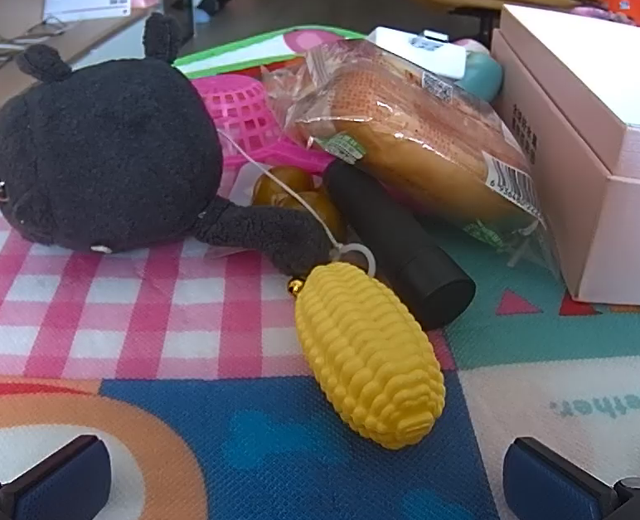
Need depth of the point at (x=200, y=260) from the camera. Roughly 22.6 cm from the viewpoint.
How far would I have to move to get from the point at (x=176, y=401) to the point at (x=200, y=260) in a straight line? Approximately 7.0 cm.
Would you say the point at (x=591, y=344) is behind the point at (x=576, y=475), depth-wise, from the camera's view? (Y/N) Y
